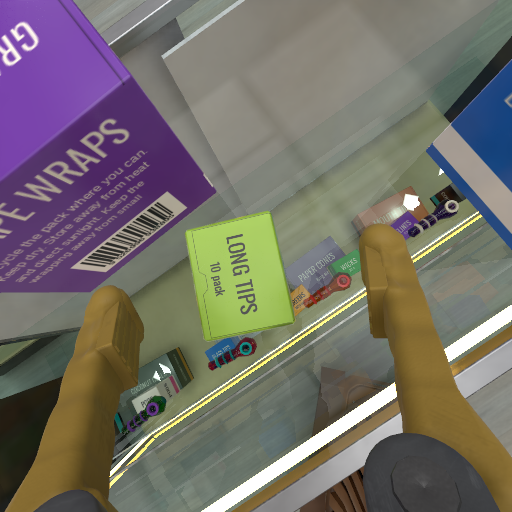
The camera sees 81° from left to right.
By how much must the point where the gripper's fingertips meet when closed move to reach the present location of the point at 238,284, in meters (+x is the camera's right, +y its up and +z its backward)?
(-0.002, -0.001, 0.007)

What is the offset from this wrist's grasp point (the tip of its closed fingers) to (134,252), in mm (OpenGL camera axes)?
(-110, 15, -149)

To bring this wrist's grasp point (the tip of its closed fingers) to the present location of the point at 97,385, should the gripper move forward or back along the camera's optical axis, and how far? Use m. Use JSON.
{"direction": "back", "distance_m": 0.044}

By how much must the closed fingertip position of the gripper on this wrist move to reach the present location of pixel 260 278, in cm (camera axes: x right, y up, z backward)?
(0.7, 0.2, 0.8)

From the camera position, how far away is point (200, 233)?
0.133 metres

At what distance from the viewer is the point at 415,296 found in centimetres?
8.7

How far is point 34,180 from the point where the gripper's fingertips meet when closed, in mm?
115

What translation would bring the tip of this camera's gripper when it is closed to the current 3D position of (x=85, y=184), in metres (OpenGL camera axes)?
(-0.092, 0.052, -0.036)

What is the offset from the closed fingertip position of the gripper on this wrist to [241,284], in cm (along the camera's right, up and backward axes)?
(-0.1, -0.1, 0.7)

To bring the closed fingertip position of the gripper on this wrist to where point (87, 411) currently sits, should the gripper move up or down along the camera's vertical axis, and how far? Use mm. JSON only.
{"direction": "down", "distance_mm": 30}

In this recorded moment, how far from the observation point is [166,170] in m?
0.210

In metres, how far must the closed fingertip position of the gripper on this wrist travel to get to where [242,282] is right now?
0.007

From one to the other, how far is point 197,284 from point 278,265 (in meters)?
0.036

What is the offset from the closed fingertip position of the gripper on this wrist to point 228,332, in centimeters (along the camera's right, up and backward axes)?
(-0.6, -2.0, 0.9)

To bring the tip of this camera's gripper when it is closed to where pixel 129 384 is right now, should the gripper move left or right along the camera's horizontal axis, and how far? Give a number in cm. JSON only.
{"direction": "left", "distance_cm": 4.0}

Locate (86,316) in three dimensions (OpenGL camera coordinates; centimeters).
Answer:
(-6.7, -2.4, -12.0)

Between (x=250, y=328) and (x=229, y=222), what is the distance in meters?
0.046

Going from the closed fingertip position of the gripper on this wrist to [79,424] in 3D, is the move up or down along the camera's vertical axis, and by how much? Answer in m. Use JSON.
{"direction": "down", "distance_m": 0.031}

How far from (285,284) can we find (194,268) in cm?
4.0

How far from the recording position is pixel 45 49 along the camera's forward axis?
141 millimetres
